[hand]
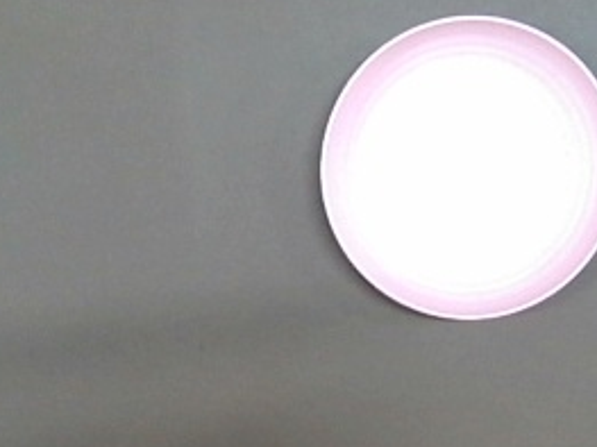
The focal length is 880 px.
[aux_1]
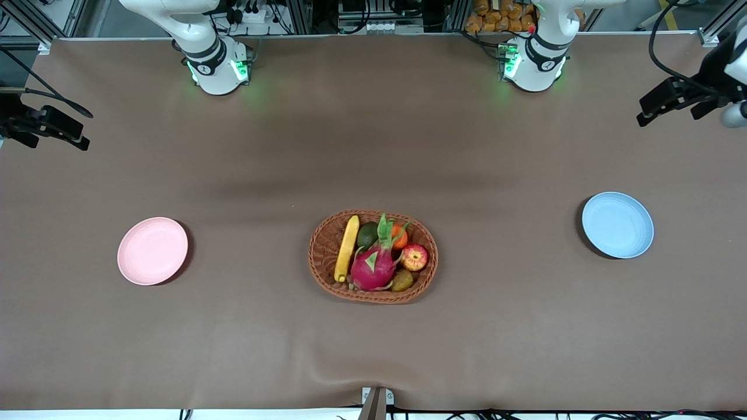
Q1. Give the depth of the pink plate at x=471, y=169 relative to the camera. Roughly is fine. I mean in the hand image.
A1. approximately 585 mm

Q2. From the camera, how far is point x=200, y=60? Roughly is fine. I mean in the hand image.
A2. approximately 605 mm

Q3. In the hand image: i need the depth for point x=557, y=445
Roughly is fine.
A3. approximately 599 mm

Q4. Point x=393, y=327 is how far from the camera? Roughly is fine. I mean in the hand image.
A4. approximately 604 mm

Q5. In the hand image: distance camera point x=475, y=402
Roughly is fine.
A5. approximately 602 mm

